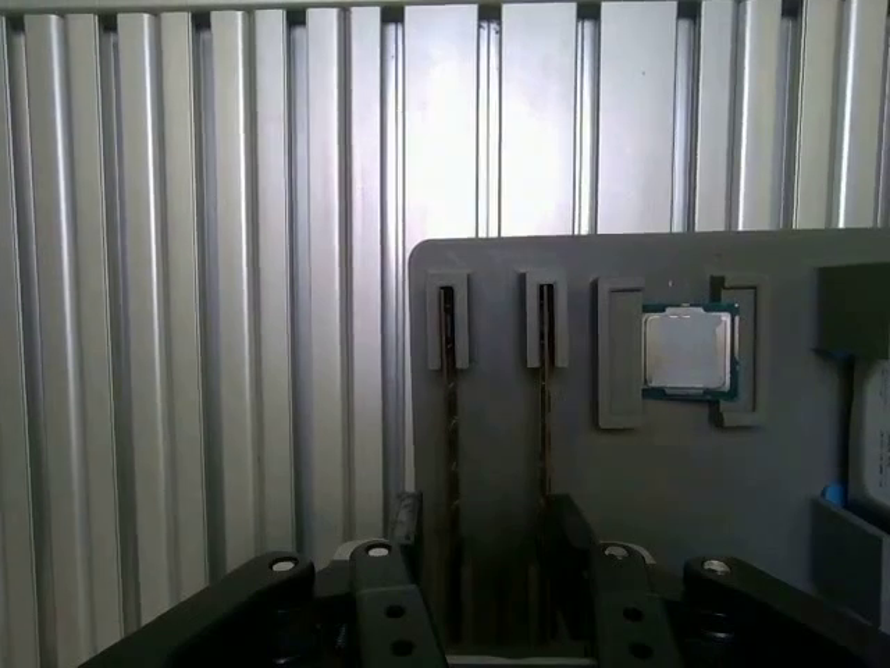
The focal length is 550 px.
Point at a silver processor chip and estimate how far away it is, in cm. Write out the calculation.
Pixel: (690, 352)
Edge pixels: (643, 350), (733, 350)
Size in the image = 733 − 643 = 90 px
Real size ≈ 3.2 cm
Distance from the camera = focal length × real size / size in the image = 550 × 3.2 / 90 = 19.6 cm
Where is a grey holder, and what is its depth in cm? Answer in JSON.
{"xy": [778, 486], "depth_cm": 21.8}
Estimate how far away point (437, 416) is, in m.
0.223
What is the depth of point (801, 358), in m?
0.214
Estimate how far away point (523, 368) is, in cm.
21.8
